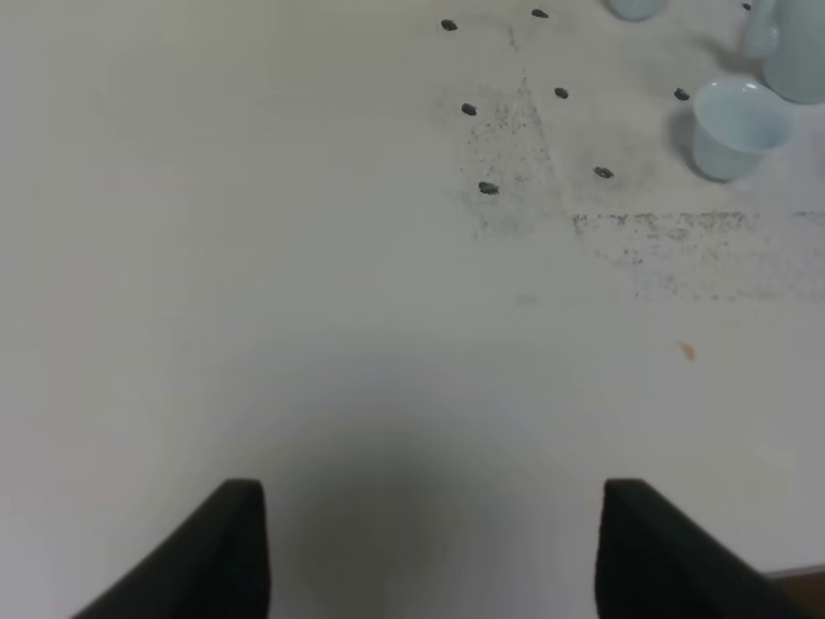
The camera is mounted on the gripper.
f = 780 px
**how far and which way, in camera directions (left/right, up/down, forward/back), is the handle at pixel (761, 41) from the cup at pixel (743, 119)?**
1.1 inches to the right, 2.2 inches up and 1.5 inches forward

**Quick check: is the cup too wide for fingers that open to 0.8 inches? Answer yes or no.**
Yes

